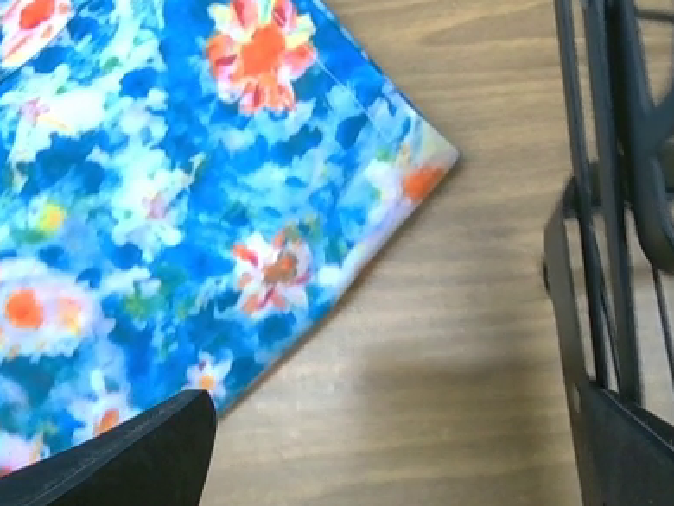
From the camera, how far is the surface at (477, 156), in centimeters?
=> 23.9 centimeters
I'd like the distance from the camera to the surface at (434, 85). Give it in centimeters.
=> 24.6 centimeters
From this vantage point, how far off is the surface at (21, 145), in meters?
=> 0.241 meters
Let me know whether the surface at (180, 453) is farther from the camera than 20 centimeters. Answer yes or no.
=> no
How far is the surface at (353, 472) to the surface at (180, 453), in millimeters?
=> 114 millimeters
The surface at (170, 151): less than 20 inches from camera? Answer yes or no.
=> yes
